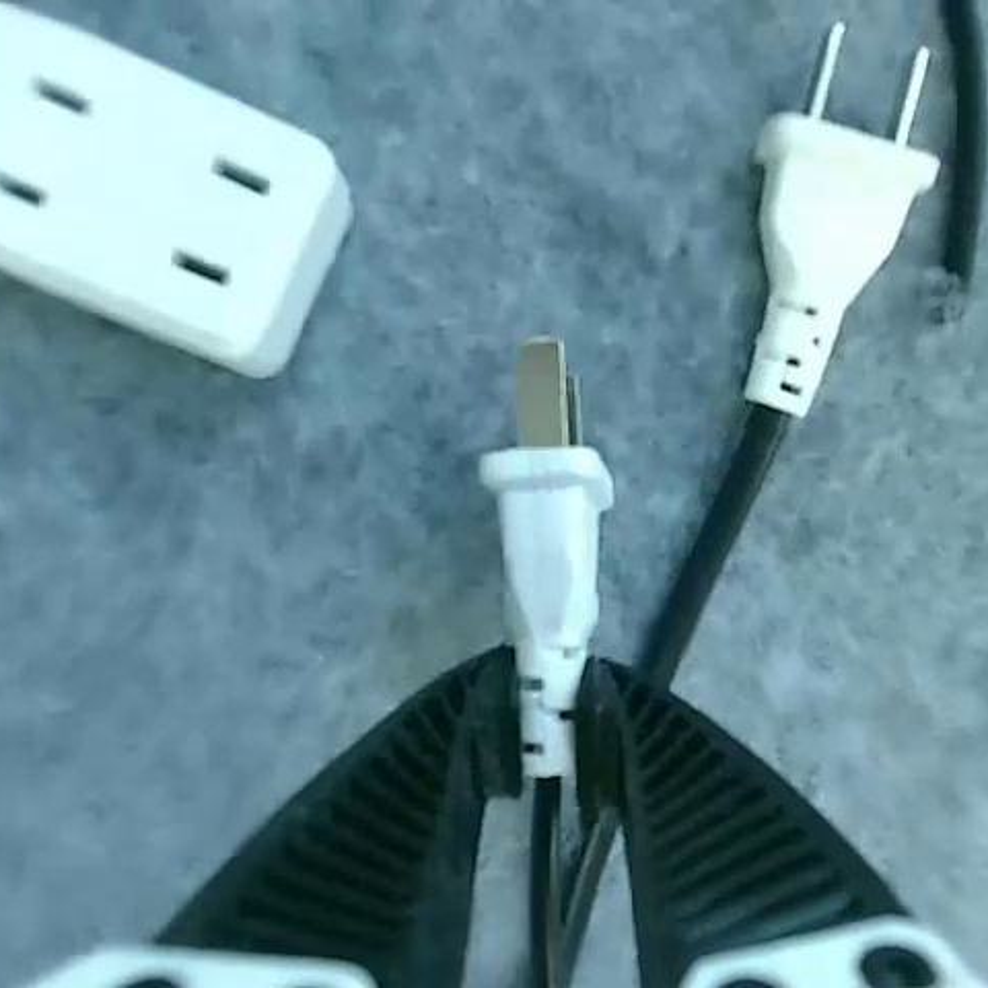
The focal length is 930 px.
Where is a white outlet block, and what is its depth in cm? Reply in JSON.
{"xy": [136, 196], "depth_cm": 10.9}
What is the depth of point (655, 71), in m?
0.13
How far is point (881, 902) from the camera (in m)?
0.08
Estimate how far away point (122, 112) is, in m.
0.11
